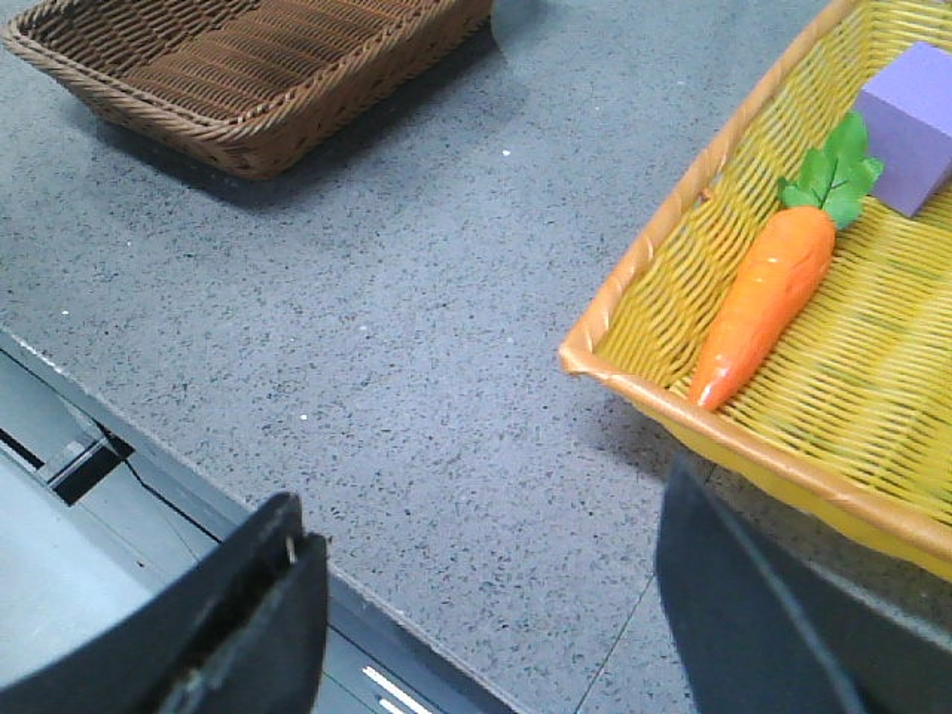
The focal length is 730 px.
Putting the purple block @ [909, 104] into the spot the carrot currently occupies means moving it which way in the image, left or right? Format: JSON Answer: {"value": "left"}
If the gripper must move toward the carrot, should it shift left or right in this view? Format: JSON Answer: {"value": "right"}
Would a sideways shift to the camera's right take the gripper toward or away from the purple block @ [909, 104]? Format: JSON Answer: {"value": "toward"}
